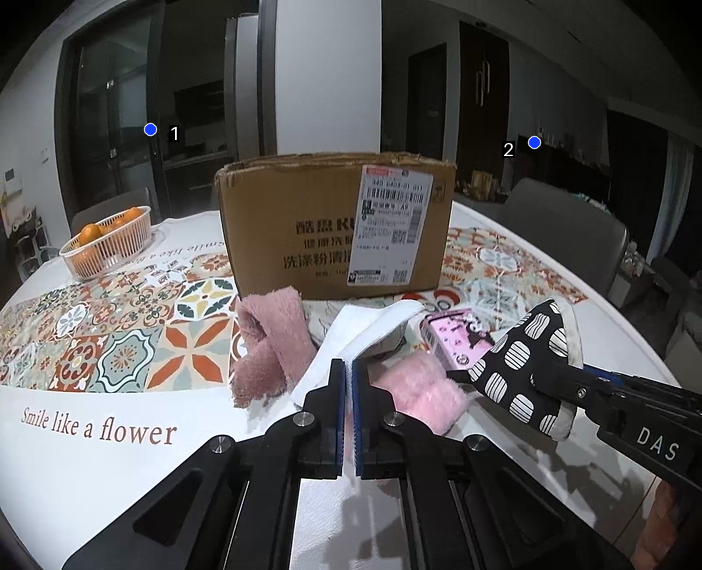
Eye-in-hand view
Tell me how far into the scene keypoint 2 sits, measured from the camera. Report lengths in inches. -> Roughly 82.5 in.
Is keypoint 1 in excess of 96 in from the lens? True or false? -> False.
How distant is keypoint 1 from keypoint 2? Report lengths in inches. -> Roughly 137.4 in.
